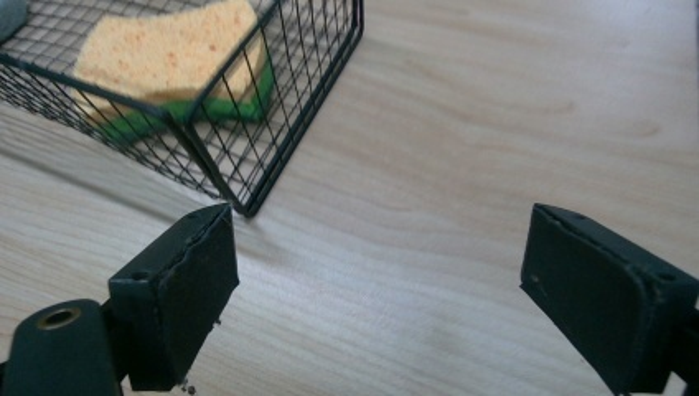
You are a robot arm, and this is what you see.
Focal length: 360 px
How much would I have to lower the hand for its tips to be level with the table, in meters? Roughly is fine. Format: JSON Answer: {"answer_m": 0.06}
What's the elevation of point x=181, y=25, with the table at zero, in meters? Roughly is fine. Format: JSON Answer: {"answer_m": 0.03}
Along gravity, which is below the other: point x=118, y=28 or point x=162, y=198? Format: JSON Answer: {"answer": "point x=162, y=198"}
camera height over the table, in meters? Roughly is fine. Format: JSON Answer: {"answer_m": 0.16}
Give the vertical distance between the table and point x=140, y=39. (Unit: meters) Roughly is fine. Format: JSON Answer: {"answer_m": 0.03}
